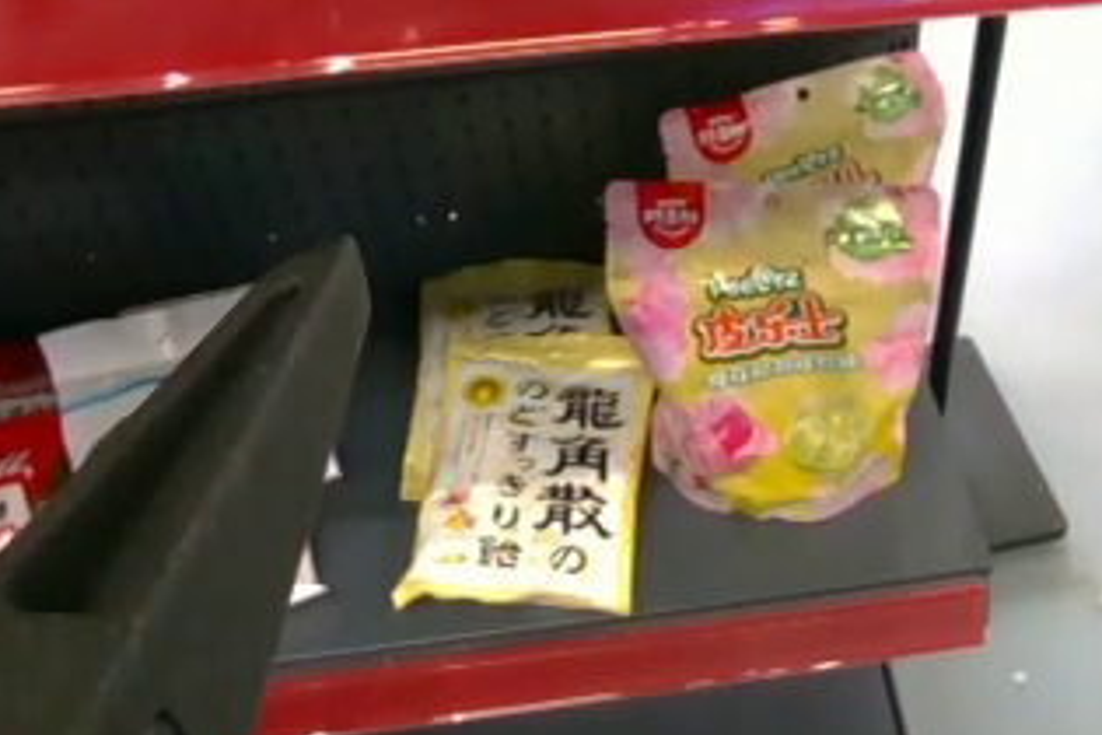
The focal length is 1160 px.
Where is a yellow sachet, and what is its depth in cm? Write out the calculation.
Position in the image: (547, 393)
Opposite edges: (434, 464), (640, 485)
Span in the image = sqrt((640 - 434)^2 + (485 - 464)^2) = 207 px
Physical span: about 12.3 cm
Distance = focal length * physical span / span in the image = 1160 * 12.3 / 207 = 68.9 cm
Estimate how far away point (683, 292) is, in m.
0.609
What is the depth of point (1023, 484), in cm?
131.4
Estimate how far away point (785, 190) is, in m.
0.601
